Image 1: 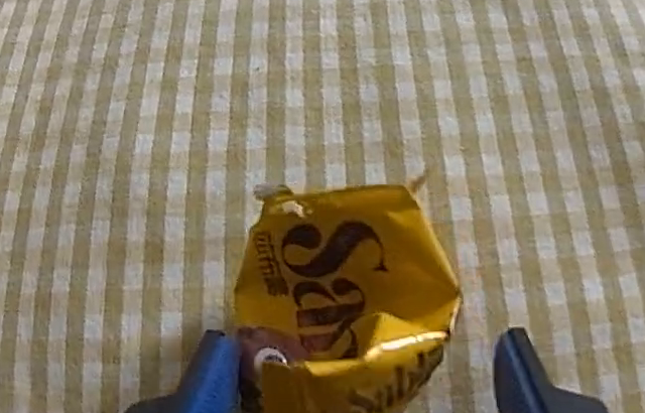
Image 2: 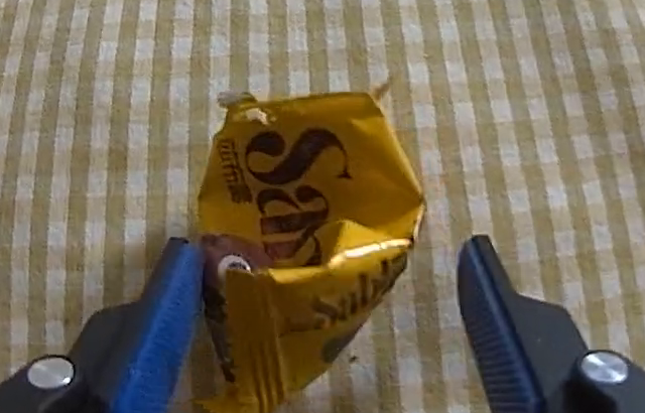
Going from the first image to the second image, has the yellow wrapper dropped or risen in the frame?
risen
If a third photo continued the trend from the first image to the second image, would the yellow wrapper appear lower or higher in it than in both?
higher
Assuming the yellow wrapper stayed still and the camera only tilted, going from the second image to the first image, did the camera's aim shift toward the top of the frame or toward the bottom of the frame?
toward the top of the frame
